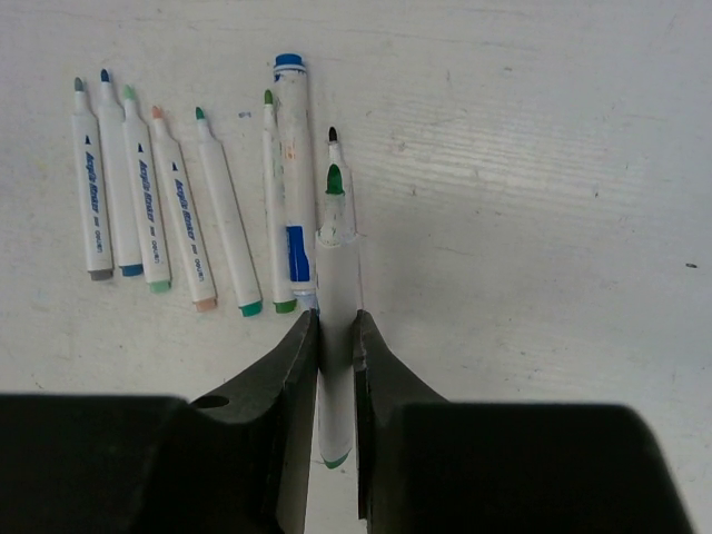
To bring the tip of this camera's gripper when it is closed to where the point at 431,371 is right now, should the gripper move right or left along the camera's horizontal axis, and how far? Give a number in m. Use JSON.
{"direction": "right", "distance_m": 0.045}

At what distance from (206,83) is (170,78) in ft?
0.070

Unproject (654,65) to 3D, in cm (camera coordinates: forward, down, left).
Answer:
(18.2, -8.8, -12.6)

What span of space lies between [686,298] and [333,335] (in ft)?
0.551

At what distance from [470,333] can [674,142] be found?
0.122m

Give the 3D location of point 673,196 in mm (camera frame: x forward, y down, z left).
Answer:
(188, -34, -139)

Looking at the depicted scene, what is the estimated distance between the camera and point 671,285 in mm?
194

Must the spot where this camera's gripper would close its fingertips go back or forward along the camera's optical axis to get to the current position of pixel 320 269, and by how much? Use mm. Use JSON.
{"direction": "back", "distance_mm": 29}

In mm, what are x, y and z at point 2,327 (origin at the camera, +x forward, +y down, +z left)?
(284, 36, 233)

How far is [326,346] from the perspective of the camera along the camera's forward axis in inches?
5.16

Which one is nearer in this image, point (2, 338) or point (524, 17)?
point (524, 17)

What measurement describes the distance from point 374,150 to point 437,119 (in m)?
0.033

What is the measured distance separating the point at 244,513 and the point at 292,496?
24 mm

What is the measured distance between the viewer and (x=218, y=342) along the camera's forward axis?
9.84 inches

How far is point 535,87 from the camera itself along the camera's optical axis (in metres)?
0.193

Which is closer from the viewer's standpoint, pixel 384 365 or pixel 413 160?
pixel 384 365

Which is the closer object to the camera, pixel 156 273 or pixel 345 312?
pixel 345 312

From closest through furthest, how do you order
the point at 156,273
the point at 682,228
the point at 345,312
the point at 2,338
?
the point at 345,312 → the point at 682,228 → the point at 156,273 → the point at 2,338

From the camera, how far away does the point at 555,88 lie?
0.191 m

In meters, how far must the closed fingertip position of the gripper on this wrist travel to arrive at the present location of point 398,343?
0.084

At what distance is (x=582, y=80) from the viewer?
18.9 centimetres

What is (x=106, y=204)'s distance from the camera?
0.815ft

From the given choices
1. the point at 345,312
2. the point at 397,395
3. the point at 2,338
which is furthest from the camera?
the point at 2,338

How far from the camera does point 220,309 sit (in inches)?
9.69

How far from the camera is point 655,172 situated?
188mm

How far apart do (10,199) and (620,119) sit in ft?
1.111

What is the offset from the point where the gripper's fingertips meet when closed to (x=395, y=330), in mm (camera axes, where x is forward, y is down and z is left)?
(76, 13, -26)
